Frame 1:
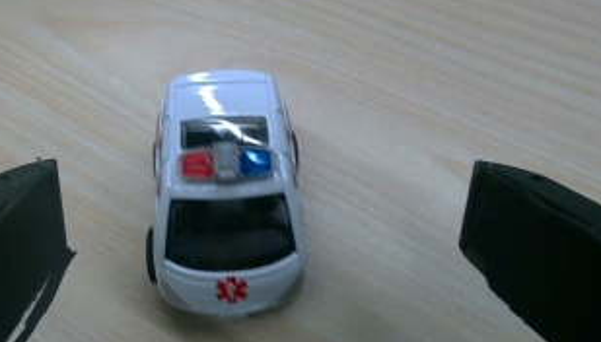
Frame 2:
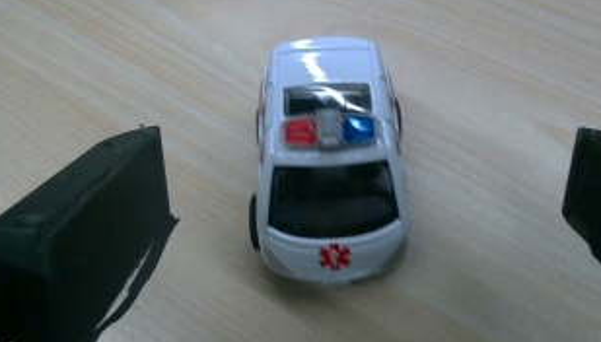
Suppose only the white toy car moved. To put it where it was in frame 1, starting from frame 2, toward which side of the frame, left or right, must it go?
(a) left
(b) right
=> (a)
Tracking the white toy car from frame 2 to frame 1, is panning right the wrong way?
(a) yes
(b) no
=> (a)
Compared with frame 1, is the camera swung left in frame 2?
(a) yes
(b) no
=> (a)
